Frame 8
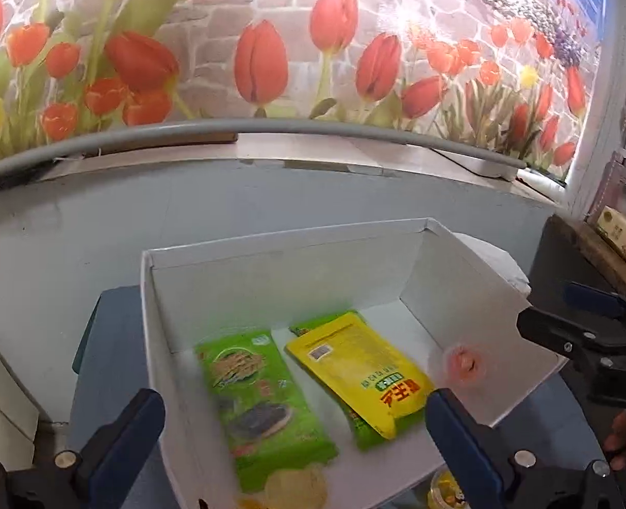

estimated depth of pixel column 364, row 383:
242 millimeters.
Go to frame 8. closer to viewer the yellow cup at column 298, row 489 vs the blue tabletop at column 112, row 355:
The yellow cup.
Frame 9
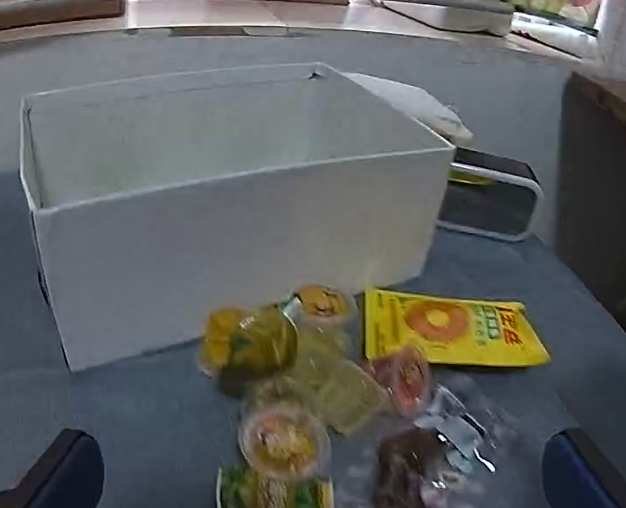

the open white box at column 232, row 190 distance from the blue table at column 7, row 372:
194 millimeters.
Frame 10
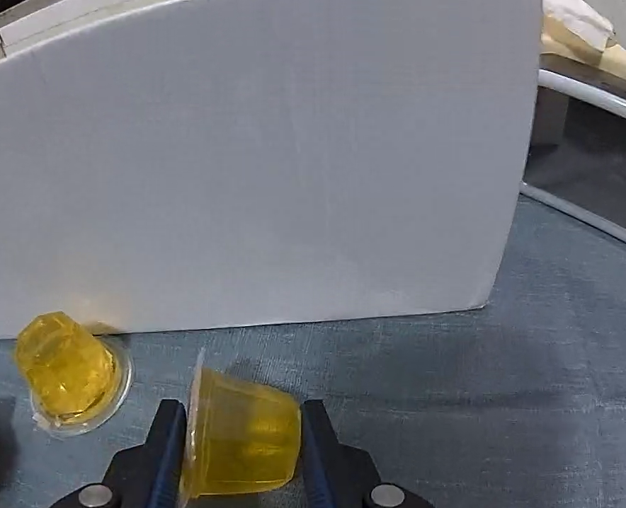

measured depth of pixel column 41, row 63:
86 millimeters.
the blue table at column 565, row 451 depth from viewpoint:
118 millimeters.
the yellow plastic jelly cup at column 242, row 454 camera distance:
102 millimeters.
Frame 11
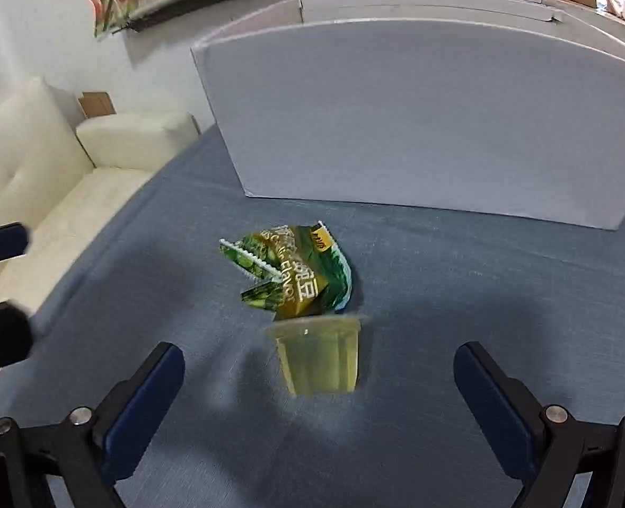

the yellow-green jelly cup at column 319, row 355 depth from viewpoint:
129 millimeters.
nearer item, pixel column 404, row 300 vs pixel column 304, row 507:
Pixel column 304, row 507.
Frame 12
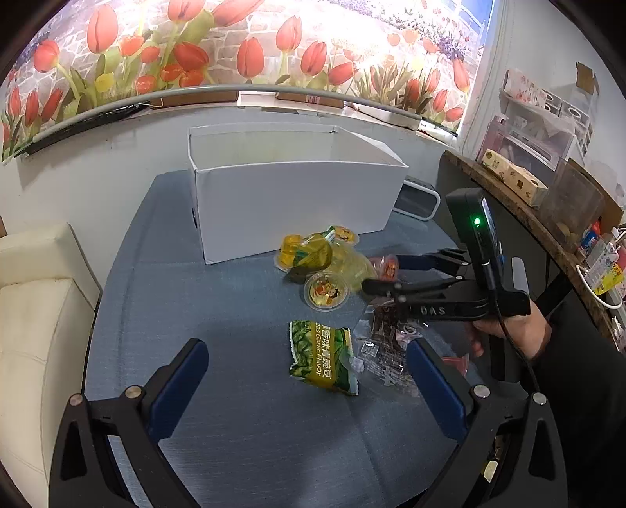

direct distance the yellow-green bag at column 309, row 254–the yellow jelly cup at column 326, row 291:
45 millimeters.
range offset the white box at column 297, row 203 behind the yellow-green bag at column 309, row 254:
39 millimeters.
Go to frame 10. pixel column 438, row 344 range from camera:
154 millimeters.
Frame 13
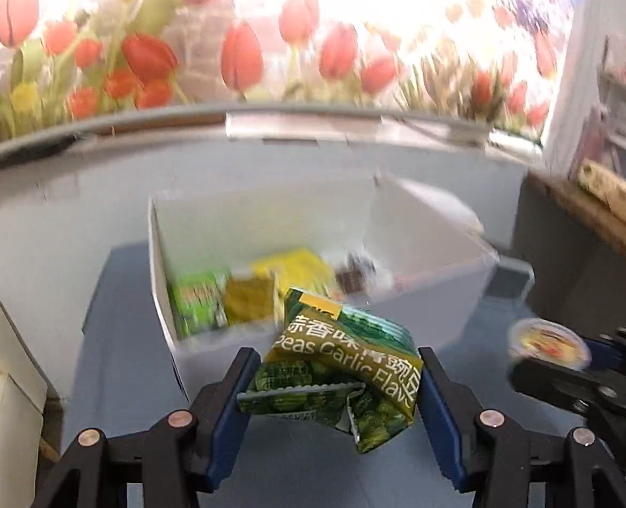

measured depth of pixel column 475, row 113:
584 millimeters.
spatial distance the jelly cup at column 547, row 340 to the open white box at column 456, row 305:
155 millimeters.
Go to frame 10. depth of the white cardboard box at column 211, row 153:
111 millimeters.
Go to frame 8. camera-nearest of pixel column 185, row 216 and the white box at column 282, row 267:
The white box at column 282, row 267.
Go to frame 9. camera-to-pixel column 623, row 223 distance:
1036 millimeters.
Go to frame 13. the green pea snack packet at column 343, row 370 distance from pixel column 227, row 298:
250 millimeters.
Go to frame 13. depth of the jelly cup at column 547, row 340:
135 millimeters.
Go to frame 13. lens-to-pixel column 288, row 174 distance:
530 millimeters.
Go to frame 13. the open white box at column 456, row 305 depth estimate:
289 millimeters.
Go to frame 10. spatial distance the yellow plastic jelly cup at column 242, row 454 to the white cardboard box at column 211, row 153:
79 millimeters.
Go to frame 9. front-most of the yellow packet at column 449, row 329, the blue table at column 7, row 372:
The blue table.
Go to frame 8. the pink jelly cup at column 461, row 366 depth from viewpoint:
274 millimeters.
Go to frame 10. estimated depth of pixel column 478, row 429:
128 millimeters.
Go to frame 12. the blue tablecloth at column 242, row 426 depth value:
159 millimeters.
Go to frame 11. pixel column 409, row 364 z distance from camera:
142 millimeters.
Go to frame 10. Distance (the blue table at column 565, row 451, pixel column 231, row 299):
130 millimeters.
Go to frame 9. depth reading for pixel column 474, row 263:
468 millimeters.
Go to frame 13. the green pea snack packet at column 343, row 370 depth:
99 millimeters.
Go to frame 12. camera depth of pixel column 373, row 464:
149 millimeters.
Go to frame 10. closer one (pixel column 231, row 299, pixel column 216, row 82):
Pixel column 216, row 82.
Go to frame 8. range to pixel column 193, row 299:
252 millimeters.
